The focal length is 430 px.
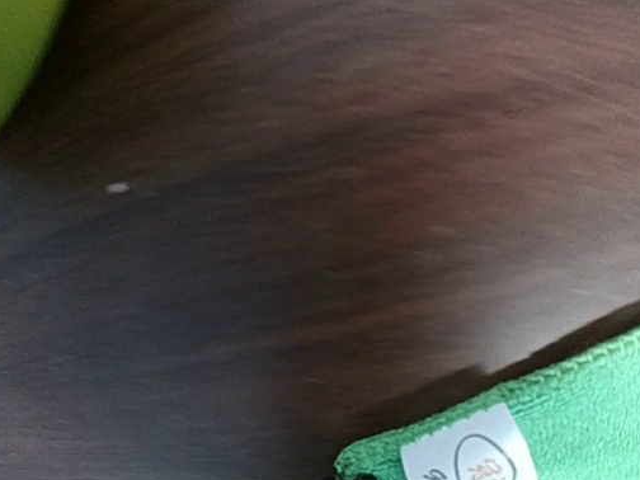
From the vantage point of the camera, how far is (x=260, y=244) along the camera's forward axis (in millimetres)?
85

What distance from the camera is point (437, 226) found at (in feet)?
0.26

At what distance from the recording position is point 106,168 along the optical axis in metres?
0.09

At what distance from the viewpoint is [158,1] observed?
81 millimetres

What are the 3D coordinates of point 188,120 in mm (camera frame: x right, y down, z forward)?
(-27, -25, 84)

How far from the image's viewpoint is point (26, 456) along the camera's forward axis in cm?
10.9

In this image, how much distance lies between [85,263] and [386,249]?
0.07 metres

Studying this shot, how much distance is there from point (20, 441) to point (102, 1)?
13.4 cm

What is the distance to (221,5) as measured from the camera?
79mm

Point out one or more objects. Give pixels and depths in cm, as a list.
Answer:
- white label (469,478): 7.9 cm

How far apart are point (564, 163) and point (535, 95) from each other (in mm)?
14

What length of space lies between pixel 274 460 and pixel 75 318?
0.06 metres

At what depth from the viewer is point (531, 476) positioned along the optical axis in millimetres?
78

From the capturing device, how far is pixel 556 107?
0.07 meters

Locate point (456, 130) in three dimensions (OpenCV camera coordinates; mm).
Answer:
(25, -21, 76)
